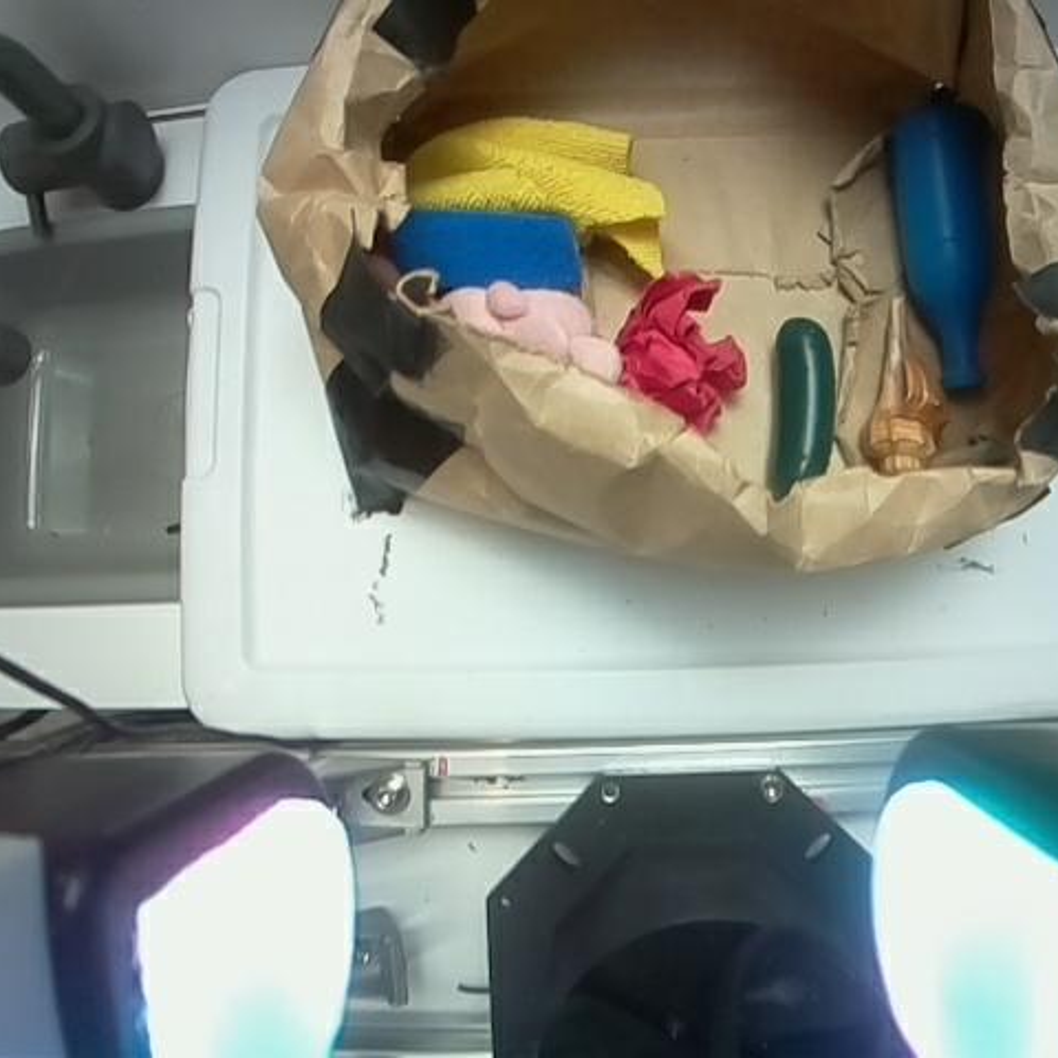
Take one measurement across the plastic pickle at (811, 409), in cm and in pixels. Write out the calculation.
Actual size ≈ 2.2 cm
Opposite edges: (774, 408), (833, 410)
Size in the image = √((833 - 774)² + (410 - 408)²) = 59 px
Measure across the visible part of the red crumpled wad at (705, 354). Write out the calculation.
Actual size ≈ 5.1 cm
Opposite edges: (634, 310), (746, 379)
Size in the image = √((746 - 634)² + (379 - 310)²) = 132 px
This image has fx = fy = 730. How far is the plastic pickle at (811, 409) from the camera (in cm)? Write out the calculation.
Depth = focal length × actual size / size in the image = 730 × 2.2 / 59 = 27.2 cm
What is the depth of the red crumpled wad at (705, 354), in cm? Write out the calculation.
Depth = focal length × actual size / size in the image = 730 × 5.1 / 132 = 28.2 cm
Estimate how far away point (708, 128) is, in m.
0.306
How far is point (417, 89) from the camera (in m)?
0.223
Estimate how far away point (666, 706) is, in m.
0.287
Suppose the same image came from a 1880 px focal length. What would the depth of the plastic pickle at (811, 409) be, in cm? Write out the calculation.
Depth = focal length × actual size / size in the image = 1880 × 2.2 / 59 = 70.1 cm
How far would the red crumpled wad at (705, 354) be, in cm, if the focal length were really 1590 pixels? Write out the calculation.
Depth = focal length × actual size / size in the image = 1590 × 5.1 / 132 = 61.4 cm
